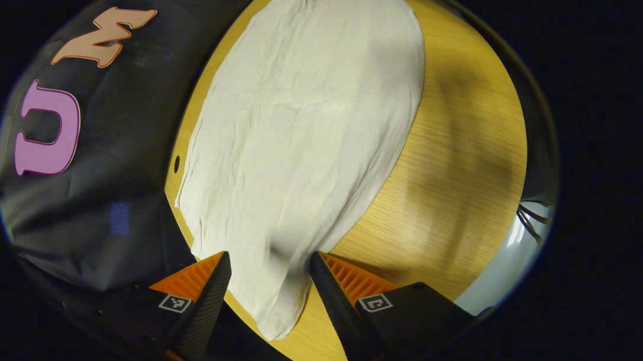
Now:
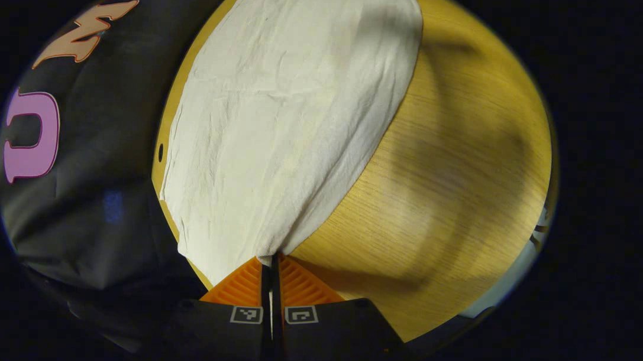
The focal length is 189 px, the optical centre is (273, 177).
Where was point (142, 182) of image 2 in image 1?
[155, 193]
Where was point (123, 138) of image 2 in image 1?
[140, 148]
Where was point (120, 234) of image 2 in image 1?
[129, 241]
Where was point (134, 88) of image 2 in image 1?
[153, 101]
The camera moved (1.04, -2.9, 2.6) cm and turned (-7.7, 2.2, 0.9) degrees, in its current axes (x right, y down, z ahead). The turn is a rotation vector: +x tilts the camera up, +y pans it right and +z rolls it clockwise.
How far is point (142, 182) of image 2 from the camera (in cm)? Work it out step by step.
Same point in image 1: (155, 193)
Lens distortion: too large to triangulate
Depth ~ 53.8 cm
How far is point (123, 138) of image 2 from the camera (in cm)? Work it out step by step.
Same point in image 1: (140, 148)
Lens distortion: too large to triangulate
Depth ~ 43.1 cm
